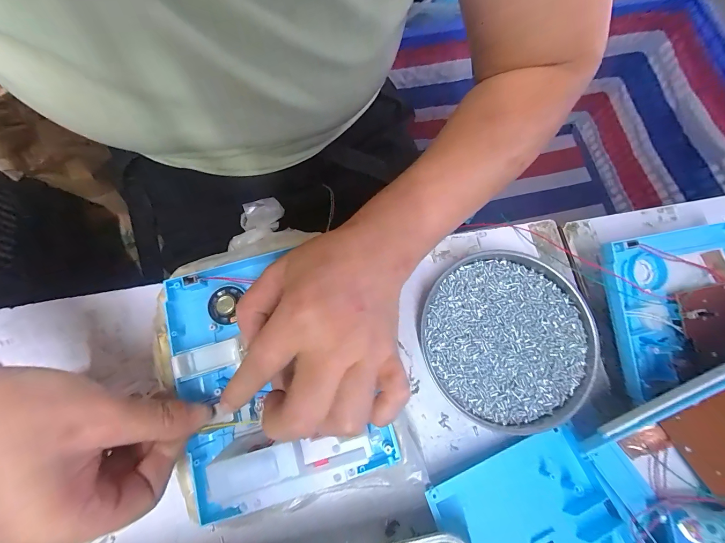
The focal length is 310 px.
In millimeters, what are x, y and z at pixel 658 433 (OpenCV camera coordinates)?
(193, 106, 203)

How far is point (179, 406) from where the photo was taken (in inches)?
7.29

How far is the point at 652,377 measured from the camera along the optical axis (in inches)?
9.64

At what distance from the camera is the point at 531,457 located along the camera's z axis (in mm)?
239

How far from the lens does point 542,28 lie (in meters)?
0.23

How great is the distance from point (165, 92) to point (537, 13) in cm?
26.4

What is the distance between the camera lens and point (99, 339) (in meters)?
0.26

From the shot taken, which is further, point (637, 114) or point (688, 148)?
point (637, 114)

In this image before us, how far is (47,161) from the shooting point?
45.0 cm

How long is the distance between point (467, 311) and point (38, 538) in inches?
10.63

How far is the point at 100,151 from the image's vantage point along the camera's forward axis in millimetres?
494

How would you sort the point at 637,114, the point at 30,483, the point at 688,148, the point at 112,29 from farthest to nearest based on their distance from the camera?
the point at 637,114, the point at 688,148, the point at 112,29, the point at 30,483

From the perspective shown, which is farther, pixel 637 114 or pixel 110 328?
pixel 637 114

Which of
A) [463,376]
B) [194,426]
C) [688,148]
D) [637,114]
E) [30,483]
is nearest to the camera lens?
[30,483]

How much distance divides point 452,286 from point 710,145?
0.92 metres

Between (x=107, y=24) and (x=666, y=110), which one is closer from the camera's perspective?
(x=107, y=24)

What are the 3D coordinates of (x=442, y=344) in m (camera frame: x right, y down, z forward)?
(0.064, 0.058, 0.248)

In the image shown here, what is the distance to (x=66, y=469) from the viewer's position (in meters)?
0.14

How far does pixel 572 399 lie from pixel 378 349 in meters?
0.17

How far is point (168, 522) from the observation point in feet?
0.74

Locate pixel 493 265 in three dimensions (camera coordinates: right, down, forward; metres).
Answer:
(0.113, -0.005, 0.269)

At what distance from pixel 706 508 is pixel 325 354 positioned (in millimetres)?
269

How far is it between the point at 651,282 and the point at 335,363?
0.27 meters
